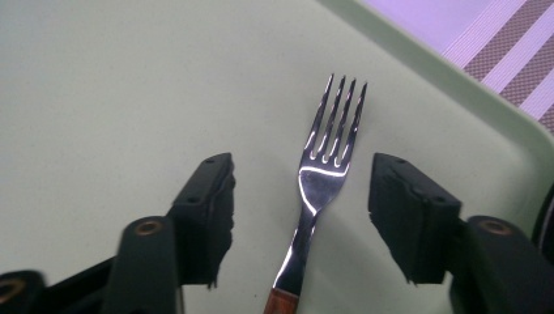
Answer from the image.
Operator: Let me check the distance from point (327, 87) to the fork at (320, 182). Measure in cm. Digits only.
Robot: 5.5
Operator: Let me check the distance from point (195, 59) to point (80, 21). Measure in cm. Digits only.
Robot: 9.3
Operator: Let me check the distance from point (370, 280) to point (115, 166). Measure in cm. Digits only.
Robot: 14.8
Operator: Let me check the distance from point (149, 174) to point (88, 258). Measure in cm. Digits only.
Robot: 5.2
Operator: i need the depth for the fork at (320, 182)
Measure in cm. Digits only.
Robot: 14.8
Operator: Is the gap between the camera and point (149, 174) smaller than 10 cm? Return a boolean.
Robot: false
